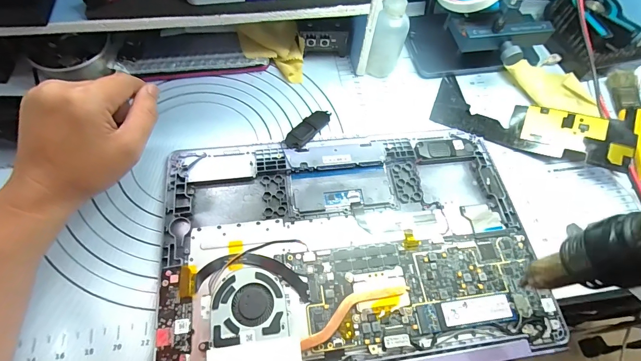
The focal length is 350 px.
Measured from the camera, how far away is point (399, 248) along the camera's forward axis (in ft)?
1.01

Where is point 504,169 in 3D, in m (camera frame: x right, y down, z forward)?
(0.194, -0.011, 0.364)

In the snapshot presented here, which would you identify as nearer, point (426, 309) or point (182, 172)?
point (426, 309)

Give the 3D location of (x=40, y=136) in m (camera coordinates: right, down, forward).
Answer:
(-0.195, -0.030, 0.241)

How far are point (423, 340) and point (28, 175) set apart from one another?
0.32 metres

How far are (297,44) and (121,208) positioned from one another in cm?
25.3

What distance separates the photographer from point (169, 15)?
1.006 ft

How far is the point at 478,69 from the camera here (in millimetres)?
422

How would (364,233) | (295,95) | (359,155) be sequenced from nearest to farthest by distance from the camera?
(364,233) → (359,155) → (295,95)

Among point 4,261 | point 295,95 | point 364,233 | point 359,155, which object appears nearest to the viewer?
point 4,261

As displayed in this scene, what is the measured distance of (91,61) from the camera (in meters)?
0.35

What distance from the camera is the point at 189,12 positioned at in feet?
1.02

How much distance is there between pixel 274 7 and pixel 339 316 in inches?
10.89

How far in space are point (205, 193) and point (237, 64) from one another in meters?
0.15

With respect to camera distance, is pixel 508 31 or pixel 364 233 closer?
pixel 364 233

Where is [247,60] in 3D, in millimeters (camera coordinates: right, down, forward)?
(-81, -133, 382)

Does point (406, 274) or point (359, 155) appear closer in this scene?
point (406, 274)

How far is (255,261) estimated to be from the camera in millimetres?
296

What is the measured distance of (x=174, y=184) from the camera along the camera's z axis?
0.32m

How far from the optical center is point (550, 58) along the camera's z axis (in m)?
0.43

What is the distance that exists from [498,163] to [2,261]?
432 mm

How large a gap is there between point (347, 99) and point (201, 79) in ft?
0.54

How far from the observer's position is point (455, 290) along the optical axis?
29.4cm
